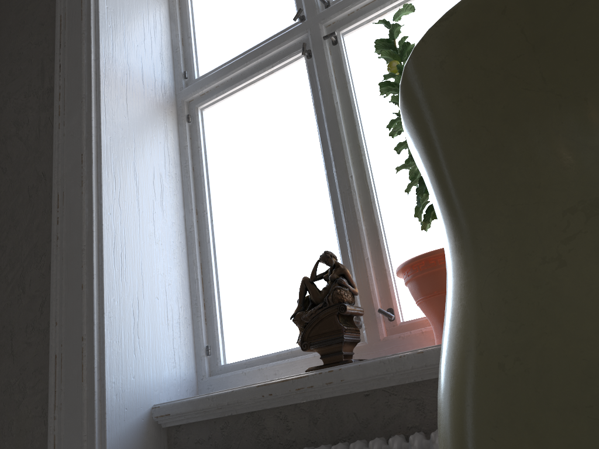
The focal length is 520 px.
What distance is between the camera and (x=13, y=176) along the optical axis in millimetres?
1966

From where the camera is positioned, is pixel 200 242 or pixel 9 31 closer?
pixel 200 242

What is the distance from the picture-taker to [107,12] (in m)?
1.95

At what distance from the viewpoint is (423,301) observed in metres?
1.24

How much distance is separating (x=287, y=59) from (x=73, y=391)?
1.32m

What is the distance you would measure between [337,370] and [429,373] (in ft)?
0.75

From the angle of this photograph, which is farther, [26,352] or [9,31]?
[9,31]

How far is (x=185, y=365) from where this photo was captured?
1742mm

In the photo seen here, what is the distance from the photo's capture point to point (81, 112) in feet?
5.79

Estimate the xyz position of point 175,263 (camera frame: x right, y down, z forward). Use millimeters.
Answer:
(-524, 139, 1850)

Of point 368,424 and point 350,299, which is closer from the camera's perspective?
point 368,424

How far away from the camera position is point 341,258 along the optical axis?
1.62 m

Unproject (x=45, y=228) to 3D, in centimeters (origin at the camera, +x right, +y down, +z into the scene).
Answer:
(-95, 2, 178)

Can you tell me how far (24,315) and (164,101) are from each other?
0.94 meters

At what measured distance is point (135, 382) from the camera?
61.1 inches

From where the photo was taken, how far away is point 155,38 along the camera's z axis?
2.15m

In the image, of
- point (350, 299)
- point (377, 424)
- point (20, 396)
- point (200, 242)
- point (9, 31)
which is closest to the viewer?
point (377, 424)

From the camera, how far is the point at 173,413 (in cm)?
153

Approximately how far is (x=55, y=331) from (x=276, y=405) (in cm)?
73

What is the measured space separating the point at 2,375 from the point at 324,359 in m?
1.13

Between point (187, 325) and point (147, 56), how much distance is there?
3.55ft

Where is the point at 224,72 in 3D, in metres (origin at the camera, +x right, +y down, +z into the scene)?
(-0.38, -0.60, 2.04)

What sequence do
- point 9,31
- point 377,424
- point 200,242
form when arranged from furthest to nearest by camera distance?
point 9,31
point 200,242
point 377,424
